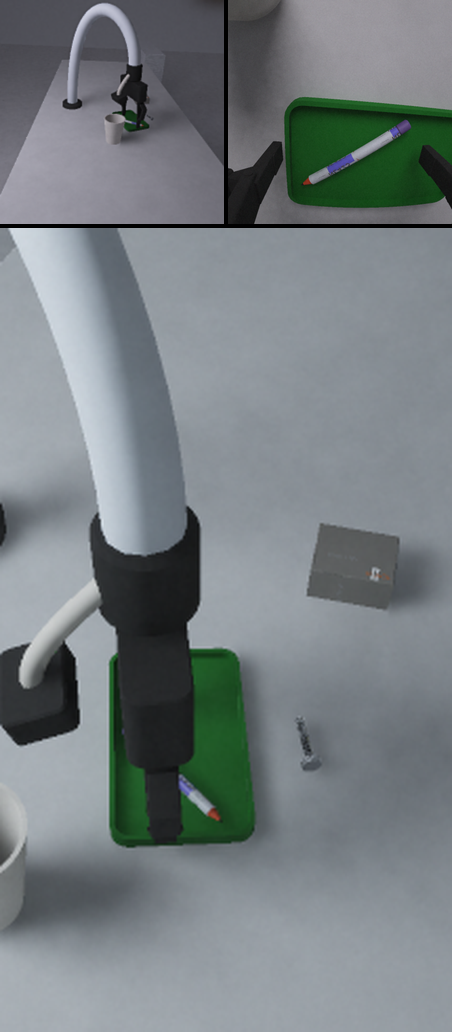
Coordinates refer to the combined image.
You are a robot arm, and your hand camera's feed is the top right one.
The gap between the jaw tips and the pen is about 0.3 inches.
